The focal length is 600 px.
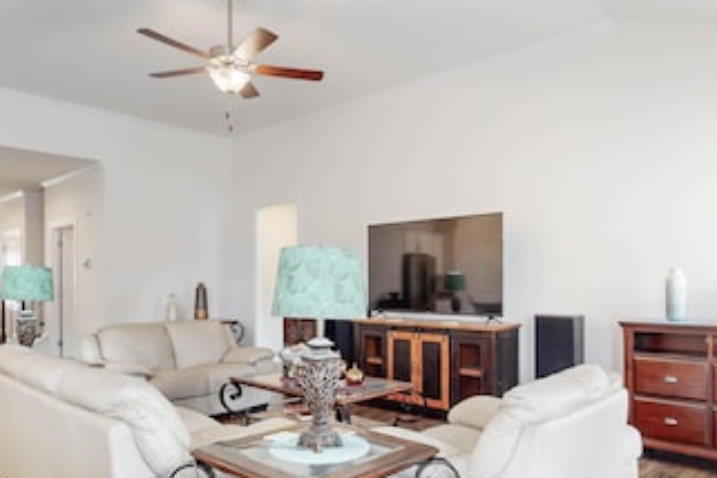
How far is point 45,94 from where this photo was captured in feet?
21.5

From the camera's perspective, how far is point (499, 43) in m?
5.11

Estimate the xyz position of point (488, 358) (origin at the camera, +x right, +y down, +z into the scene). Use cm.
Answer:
(106, 99, 480)

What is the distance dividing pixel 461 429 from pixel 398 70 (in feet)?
12.1

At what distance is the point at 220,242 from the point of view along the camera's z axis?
26.7 feet

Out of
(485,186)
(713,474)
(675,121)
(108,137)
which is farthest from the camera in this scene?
(108,137)

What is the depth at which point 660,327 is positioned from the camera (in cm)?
392

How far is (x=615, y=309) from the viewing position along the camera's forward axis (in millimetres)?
4549

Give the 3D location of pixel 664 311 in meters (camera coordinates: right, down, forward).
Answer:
(2.24, 0.54, 4.32)

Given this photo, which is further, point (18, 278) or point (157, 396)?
point (18, 278)

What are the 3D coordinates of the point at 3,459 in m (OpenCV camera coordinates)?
(-1.96, 1.23, 3.29)

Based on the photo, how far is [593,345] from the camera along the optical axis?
182 inches

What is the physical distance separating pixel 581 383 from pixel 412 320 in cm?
325

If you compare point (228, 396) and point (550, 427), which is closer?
point (550, 427)

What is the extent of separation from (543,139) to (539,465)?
3.51m

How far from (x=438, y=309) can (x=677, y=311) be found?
2.00m

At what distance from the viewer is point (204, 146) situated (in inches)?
317

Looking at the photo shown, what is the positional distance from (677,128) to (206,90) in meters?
4.36

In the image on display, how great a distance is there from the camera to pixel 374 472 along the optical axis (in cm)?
202

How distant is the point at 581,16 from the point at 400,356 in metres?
3.09

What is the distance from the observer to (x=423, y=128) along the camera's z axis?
5.98m

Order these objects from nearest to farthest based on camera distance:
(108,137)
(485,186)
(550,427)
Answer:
(550,427) < (485,186) < (108,137)

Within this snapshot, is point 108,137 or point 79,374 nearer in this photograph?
point 79,374
